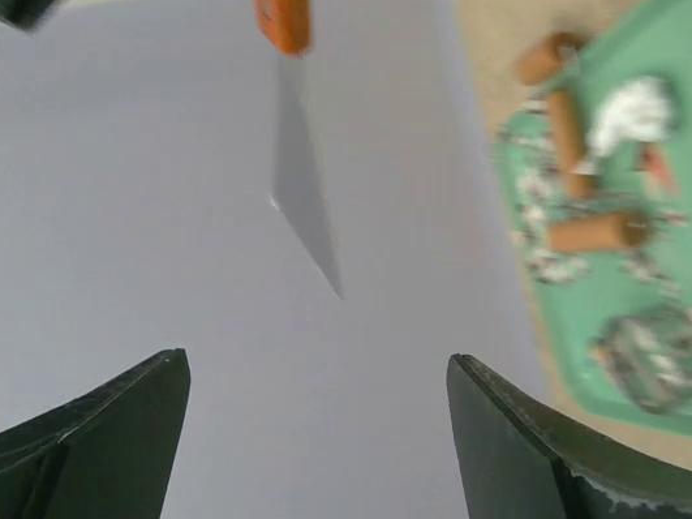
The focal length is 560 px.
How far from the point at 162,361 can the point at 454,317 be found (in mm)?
591

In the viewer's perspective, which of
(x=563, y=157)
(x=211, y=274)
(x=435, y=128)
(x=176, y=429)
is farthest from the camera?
(x=435, y=128)

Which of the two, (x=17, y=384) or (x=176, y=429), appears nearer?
(x=176, y=429)

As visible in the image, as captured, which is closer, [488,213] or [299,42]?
[299,42]

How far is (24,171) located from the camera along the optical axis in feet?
1.917

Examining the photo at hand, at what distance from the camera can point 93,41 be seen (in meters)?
0.600

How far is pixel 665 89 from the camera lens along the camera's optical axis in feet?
1.240

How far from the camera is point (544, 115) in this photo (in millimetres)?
527

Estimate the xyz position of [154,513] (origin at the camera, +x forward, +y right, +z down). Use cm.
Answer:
(11.7, -4.1, 5.4)

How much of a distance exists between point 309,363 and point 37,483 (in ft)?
1.920

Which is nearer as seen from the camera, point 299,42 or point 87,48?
point 299,42

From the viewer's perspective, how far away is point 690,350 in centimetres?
41.6

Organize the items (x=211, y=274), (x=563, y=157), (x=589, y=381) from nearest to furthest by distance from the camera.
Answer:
(x=563, y=157), (x=589, y=381), (x=211, y=274)

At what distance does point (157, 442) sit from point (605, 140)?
0.416 m

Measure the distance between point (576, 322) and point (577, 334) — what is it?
14 mm

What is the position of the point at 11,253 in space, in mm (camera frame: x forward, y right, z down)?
(581, -350, -6)

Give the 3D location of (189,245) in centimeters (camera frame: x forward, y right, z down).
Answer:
(62.2, -17.3, -1.5)

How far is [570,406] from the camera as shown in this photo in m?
0.629

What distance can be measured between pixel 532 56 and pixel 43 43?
0.492 m

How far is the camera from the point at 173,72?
619mm

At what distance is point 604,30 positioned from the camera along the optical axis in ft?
1.415

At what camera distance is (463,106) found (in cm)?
69.3

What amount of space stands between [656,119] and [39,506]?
410mm
